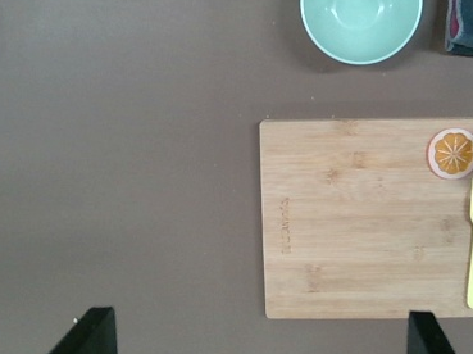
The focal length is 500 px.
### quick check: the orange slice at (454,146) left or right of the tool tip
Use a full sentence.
To center on the orange slice at (454,146), the arm must translate right.

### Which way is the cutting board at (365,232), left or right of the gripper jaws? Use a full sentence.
The side of the gripper that the cutting board at (365,232) is on is the right.

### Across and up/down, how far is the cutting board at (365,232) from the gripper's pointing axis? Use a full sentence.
The sideways and vertical offset from the gripper's axis to the cutting board at (365,232) is 9.1 centimeters right and 9.2 centimeters down.

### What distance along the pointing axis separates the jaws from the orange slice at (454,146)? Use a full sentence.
The along-axis distance from the fingertips to the orange slice at (454,146) works out to 38.4 centimeters.

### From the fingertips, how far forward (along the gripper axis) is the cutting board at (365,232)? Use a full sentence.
The along-axis distance from the fingertips to the cutting board at (365,232) works out to 39.9 centimeters.

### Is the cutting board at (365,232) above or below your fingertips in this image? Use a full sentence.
The cutting board at (365,232) appears above the fingertips in the image.

